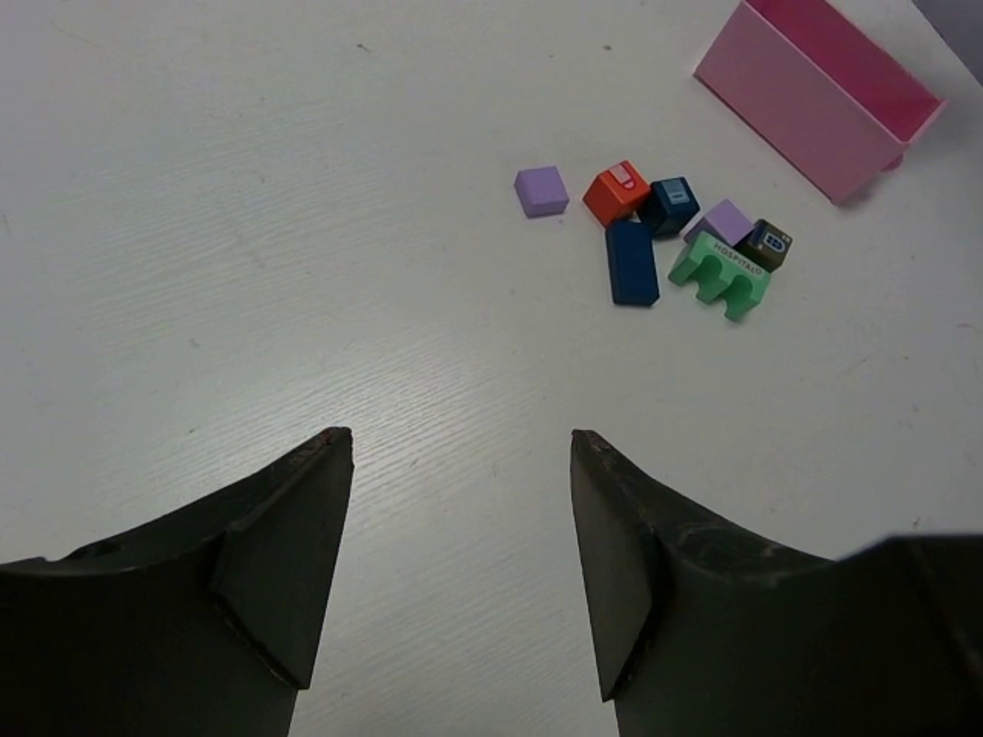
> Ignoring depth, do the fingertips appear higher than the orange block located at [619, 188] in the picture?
no
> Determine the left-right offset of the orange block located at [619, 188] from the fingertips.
100mm right
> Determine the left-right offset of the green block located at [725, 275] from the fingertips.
173mm right
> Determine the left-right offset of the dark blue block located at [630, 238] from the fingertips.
109mm right
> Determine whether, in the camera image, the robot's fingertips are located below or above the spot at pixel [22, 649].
above
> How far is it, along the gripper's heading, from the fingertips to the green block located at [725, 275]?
234mm
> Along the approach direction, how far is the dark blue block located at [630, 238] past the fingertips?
262mm
